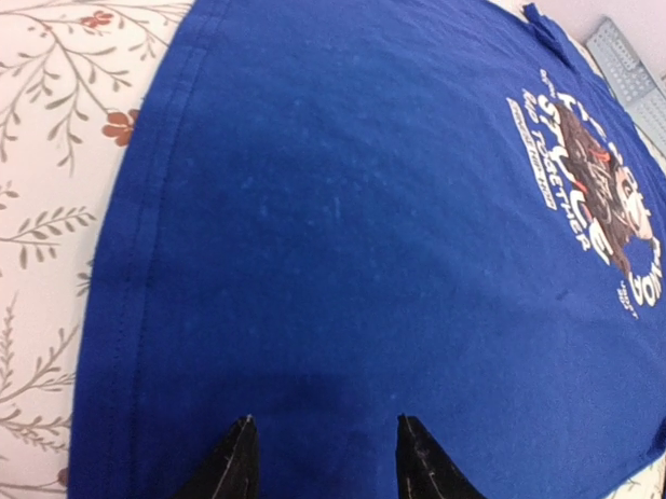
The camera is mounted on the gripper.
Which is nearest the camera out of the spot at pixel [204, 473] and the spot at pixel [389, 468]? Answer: the spot at pixel [204, 473]
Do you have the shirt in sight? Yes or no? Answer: yes
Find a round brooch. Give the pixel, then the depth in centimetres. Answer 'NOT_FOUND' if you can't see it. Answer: NOT_FOUND
